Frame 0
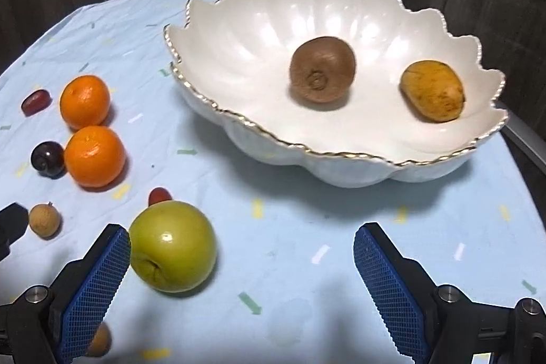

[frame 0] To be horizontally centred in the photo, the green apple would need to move right.
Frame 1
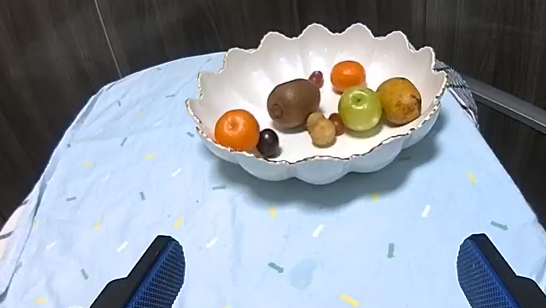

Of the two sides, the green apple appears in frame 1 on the right.
